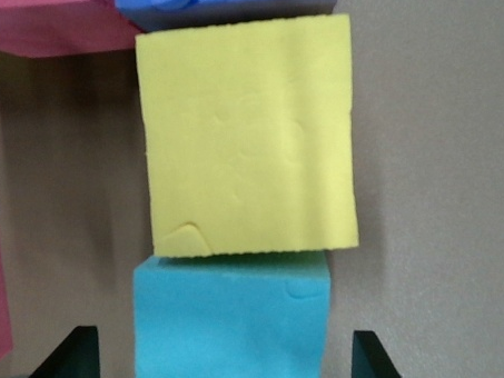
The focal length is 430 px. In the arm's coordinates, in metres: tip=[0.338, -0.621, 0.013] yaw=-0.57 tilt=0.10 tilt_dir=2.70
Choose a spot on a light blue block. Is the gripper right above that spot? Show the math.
Light blue block: at (231, 328)
Where the gripper would land: (226, 352)
Offset right in the picture ≈ 0.009 m
Offset up in the picture ≈ 0.027 m
Picture right, in the arm's axes = (cos(yaw), sin(yaw)) = (cos(-0.57), sin(-0.57)) = (0.842, -0.540)
Picture up, in the arm's axes = (-sin(yaw), cos(yaw)) = (0.540, 0.842)
Move = offset right × picture right + offset up × picture up = 0.009 × (0.842, -0.540) + 0.027 × (0.540, 0.842) = (0.022, 0.018) m
Goal = tip + move = (0.338, -0.621) + (0.022, 0.018) = (0.360, -0.603) m
Distance to move = √(0.022² + 0.018²) = 0.028 m
Lined up (within 0.02 m)? 0.028 ≥ 0.02, so no
